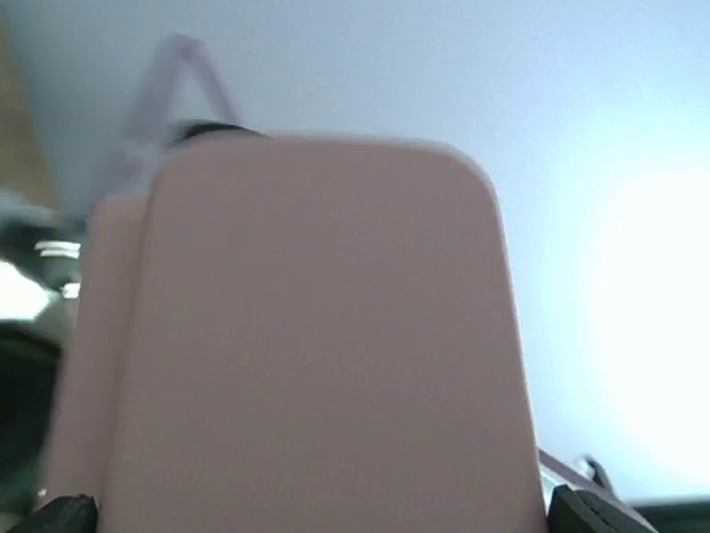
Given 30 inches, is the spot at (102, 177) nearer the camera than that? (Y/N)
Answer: Y
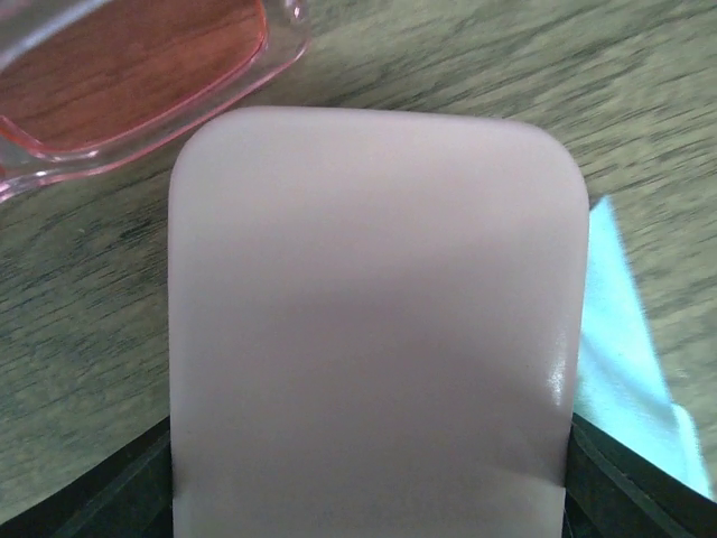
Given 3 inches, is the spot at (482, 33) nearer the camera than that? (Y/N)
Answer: N
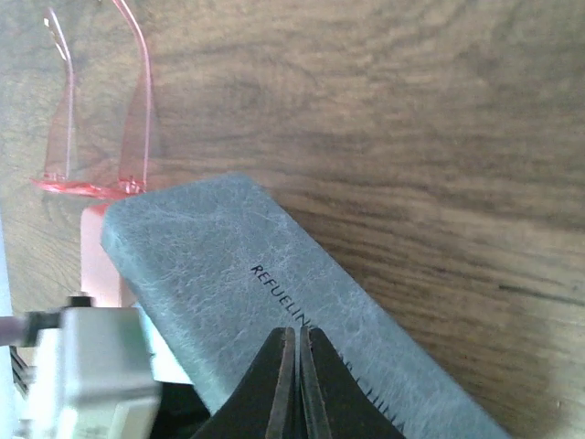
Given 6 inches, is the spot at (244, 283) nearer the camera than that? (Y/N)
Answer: Y
